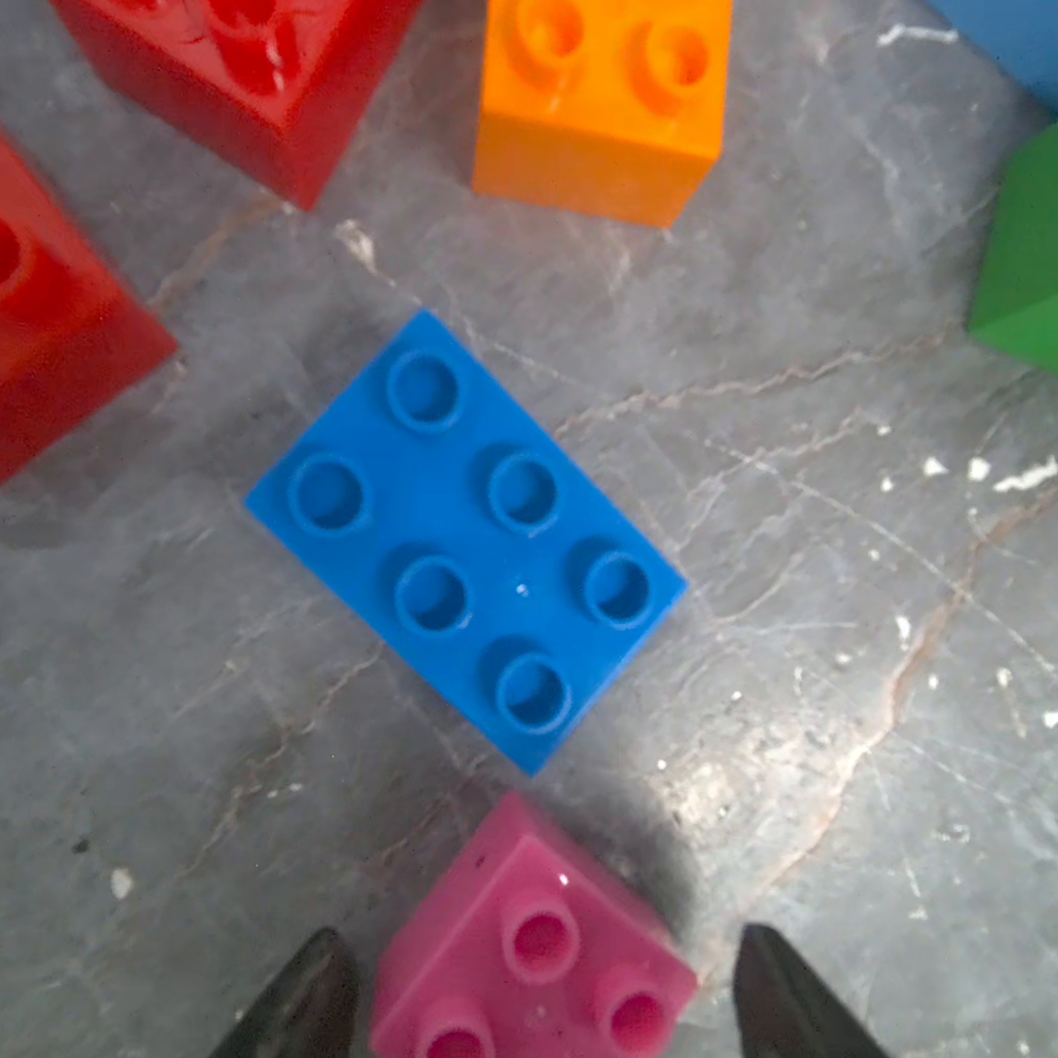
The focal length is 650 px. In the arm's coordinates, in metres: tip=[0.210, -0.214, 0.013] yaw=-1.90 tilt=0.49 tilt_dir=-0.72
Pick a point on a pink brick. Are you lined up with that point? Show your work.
Pink brick: at (529, 1010)
Where the gripper would land: (539, 951)
Offset right in the picture ≈ -0.004 m
Offset up in the picture ≈ 0.000 m
Picture right, in the arm's axes = (cos(yaw), sin(yaw)) = (cos(-1.90), sin(-1.90)) = (-0.323, -0.946)
Picture up, in the arm's axes = (-sin(yaw), cos(yaw)) = (0.946, -0.323)
Move = offset right × picture right + offset up × picture up = -0.004 × (-0.323, -0.946) + 0.000 × (0.946, -0.323) = (0.001, 0.004) m
New position = tip + move = (0.210, -0.214) + (0.001, 0.004) = (0.211, -0.210) m
Distance to move = √(0.001² + 0.004²) = 0.004 m
Lined up (within 0.02 m)? 0.004 < 0.02, so yes
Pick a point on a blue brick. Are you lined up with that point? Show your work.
Blue brick: at (469, 541)
Where the gripper would land: (539, 951)
Offset right in the picture ≈ -0.011 m
Offset up in the picture ≈ 0.055 m
Picture right, in the arm's axes = (cos(yaw), sin(yaw)) = (cos(-1.90), sin(-1.90)) = (-0.323, -0.946)
Picture up, in the arm's axes = (-sin(yaw), cos(yaw)) = (0.946, -0.323)
Move = offset right × picture right + offset up × picture up = -0.011 × (-0.323, -0.946) + 0.055 × (0.946, -0.323) = (0.056, -0.007) m
New position = tip + move = (0.210, -0.214) + (0.056, -0.007) = (0.266, -0.221) m
Distance to move = √(0.056² + (-0.007)²) = 0.056 m
Lined up (within 0.02 m)? 0.056 ≥ 0.02, so no
